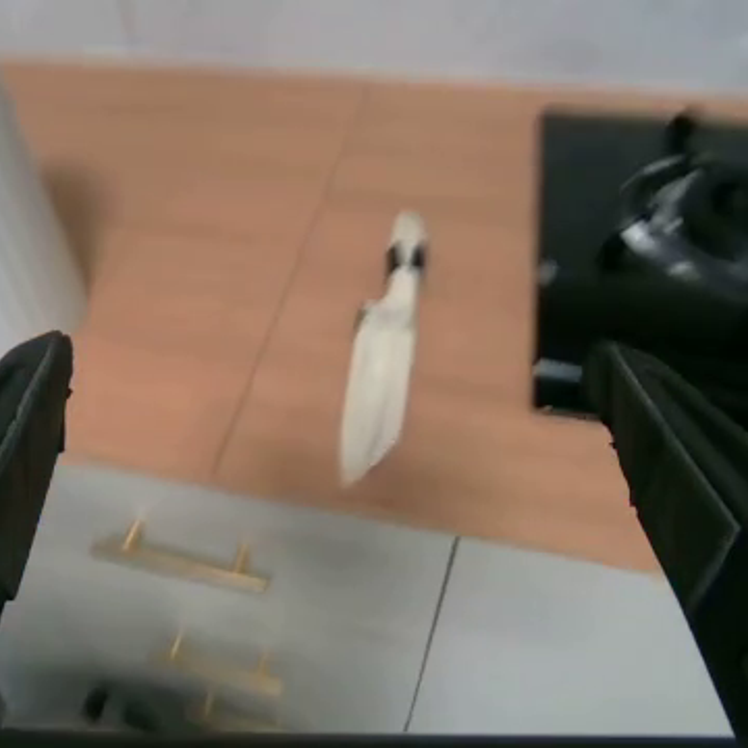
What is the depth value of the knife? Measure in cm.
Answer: 50.0cm
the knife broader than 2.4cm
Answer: yep
